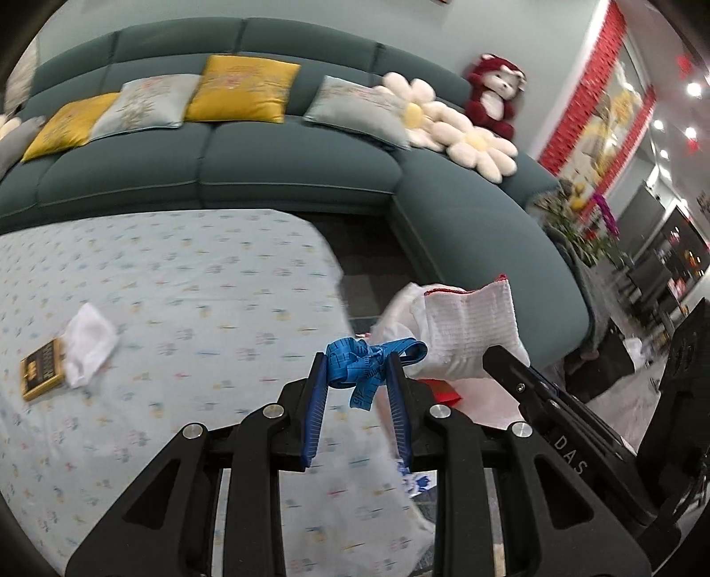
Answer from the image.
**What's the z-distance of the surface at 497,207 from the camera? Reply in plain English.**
Approximately 36.0in.

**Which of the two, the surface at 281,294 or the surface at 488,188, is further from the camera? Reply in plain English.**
Looks like the surface at 488,188.

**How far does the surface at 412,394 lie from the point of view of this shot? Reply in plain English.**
The depth is 3.4in.

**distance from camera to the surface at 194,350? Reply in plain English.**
Roughly 10.2in.

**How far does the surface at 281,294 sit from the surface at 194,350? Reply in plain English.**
Approximately 5.3in.

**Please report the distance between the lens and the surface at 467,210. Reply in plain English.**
32.3in from the camera.

